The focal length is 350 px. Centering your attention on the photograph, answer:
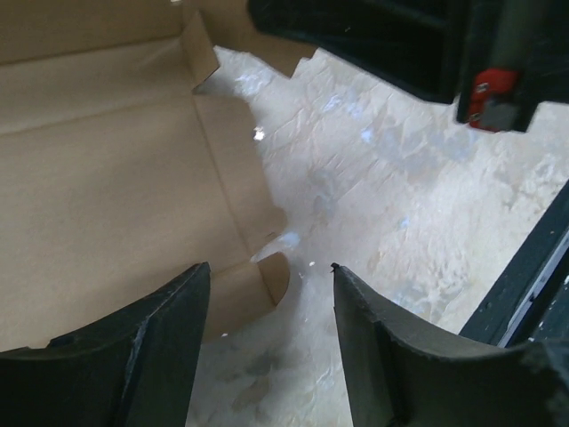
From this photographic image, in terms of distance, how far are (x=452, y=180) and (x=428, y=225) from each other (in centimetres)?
3.7

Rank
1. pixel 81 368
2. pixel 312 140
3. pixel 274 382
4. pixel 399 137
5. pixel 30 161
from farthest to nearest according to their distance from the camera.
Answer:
pixel 399 137 > pixel 312 140 > pixel 274 382 > pixel 30 161 > pixel 81 368

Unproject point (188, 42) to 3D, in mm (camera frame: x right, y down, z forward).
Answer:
(-47, -80, 158)

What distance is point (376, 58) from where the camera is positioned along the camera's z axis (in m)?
0.105

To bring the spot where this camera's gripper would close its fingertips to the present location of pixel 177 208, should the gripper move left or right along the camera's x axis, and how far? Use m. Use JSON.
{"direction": "left", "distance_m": 0.042}

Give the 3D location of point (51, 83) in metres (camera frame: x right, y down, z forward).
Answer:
(-0.101, -0.056, 0.144)

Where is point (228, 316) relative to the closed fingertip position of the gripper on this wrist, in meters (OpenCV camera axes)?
(-0.020, 0.020, 0.007)

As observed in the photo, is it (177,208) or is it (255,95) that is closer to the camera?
(177,208)

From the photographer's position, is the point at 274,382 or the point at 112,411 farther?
the point at 274,382

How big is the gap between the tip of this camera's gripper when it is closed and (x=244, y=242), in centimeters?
2.4

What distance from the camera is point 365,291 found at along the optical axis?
112mm

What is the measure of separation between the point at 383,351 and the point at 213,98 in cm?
14.1

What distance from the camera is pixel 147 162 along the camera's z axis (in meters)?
0.154

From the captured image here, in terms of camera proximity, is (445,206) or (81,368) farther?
(445,206)

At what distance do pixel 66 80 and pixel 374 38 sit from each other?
129mm

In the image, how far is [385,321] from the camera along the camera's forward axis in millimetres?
87

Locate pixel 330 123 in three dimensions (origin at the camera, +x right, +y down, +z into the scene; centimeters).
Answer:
(2.2, -5.2, 19.2)

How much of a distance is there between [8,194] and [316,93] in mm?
150

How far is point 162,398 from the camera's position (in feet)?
0.299

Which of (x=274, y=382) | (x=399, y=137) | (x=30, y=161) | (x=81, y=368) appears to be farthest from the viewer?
(x=399, y=137)

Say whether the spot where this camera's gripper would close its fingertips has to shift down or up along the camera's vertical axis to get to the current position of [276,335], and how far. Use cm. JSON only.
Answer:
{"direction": "down", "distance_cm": 3.2}

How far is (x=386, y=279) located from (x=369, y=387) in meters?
0.107

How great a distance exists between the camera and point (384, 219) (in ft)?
0.638

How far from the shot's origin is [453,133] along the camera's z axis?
225 millimetres

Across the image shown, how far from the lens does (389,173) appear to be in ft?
0.660

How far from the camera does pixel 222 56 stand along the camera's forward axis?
176mm

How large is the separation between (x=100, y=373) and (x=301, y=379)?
12.0 centimetres
